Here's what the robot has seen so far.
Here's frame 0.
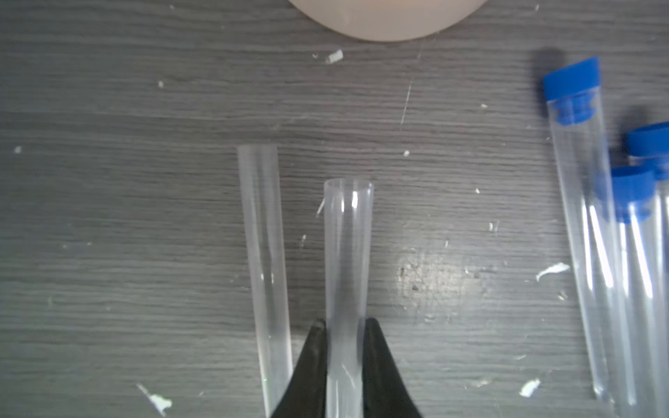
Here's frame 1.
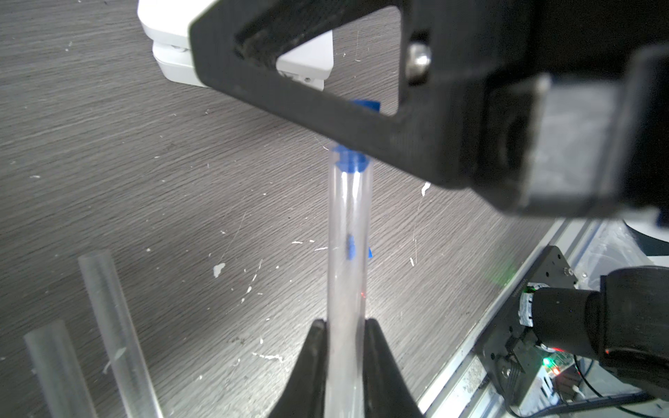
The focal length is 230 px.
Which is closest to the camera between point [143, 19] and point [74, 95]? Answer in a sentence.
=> When point [143, 19] and point [74, 95] are compared by distance to the camera, the closer is point [143, 19].
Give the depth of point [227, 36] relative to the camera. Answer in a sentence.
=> Relative to the camera, point [227, 36] sits at a depth of 6.3 centimetres.
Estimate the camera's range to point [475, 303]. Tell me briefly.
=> The distance between the lens and point [475, 303] is 27.7 centimetres.
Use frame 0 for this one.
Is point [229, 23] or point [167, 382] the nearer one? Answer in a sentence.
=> Between point [167, 382] and point [229, 23], the nearer to the camera turns out to be point [229, 23].
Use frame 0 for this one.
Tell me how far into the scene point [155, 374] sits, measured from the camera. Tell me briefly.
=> The z-distance from the camera to point [155, 374] is 11.6 centimetres.
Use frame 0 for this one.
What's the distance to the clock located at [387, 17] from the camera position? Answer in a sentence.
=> The distance between the lens and the clock located at [387, 17] is 9.0 centimetres.
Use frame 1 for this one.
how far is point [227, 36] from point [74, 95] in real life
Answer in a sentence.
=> The actual distance between point [74, 95] and point [227, 36] is close to 21.1 centimetres.
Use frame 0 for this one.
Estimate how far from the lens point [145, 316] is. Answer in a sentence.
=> The estimated depth of point [145, 316] from the camera is 11.1 centimetres.
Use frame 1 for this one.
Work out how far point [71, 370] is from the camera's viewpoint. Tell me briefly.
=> Point [71, 370] is at a depth of 14.5 centimetres.
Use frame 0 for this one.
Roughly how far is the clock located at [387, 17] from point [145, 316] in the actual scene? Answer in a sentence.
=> A string stretched from the clock located at [387, 17] to point [145, 316] would measure 16.3 centimetres.
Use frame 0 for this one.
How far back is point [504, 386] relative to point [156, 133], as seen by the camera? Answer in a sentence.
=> The camera's distance to point [504, 386] is greater than its distance to point [156, 133] by 2.1 centimetres.
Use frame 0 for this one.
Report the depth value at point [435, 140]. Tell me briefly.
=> The distance between the lens and point [435, 140] is 10.0 centimetres.
